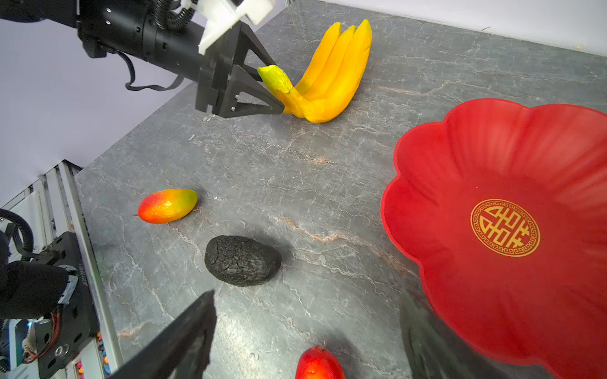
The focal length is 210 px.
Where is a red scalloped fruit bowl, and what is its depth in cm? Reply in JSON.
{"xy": [494, 201], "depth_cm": 24.1}
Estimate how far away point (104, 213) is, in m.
0.384
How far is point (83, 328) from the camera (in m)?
0.278
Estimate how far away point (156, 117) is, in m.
0.492
